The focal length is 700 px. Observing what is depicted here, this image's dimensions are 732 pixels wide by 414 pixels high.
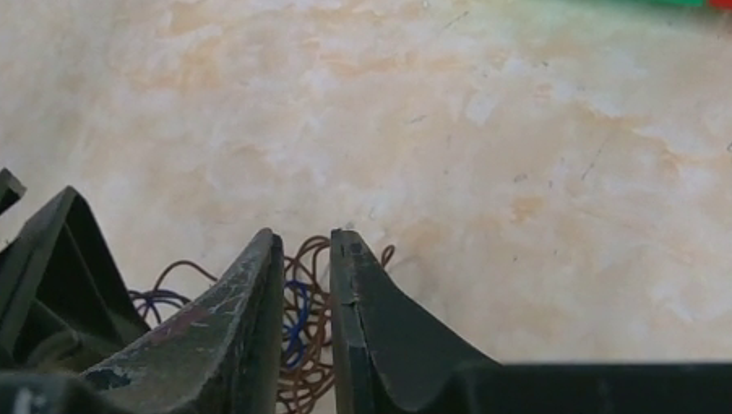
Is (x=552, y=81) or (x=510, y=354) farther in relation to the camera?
(x=552, y=81)

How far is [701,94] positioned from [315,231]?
0.601 feet

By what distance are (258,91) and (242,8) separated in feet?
0.216

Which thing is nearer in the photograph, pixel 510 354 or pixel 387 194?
pixel 510 354

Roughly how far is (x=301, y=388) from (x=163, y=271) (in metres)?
0.112

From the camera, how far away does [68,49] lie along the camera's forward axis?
48.6cm

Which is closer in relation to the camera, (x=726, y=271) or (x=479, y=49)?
(x=726, y=271)

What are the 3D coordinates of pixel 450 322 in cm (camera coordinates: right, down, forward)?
(3.6, 4.8, 30.7)

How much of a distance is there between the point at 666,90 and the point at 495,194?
0.084 metres

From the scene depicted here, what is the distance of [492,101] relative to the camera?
335mm

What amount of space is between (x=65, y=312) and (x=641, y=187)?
223 millimetres

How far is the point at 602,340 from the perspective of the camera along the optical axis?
280 millimetres

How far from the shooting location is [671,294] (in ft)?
0.905

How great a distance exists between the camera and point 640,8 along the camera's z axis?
320 mm

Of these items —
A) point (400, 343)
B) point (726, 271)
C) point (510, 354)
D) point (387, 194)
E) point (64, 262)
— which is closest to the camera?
point (400, 343)

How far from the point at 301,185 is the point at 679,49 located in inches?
7.39

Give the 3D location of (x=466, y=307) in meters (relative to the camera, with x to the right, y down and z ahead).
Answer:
(0.042, 0.042, 0.306)

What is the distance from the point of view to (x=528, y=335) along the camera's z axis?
11.50 inches

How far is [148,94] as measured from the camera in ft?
1.425

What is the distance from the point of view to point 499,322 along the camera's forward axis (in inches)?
11.76

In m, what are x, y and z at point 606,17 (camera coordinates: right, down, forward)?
(0.111, -0.088, 0.325)

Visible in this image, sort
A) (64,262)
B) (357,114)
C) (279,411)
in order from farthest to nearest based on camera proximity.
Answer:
(357,114), (279,411), (64,262)

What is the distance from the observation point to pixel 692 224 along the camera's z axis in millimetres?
281
